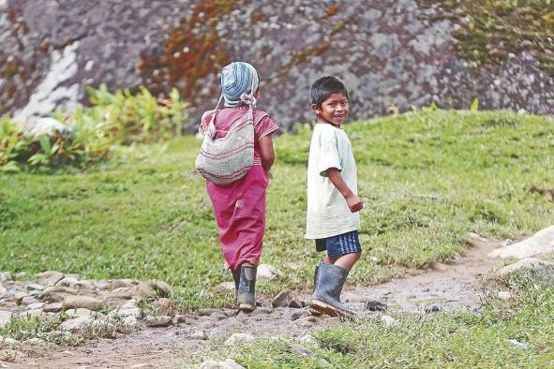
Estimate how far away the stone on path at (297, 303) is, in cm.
1367.2
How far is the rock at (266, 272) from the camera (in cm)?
1603.1
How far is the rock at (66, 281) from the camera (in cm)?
1552.3
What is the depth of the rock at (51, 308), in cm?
1312.1
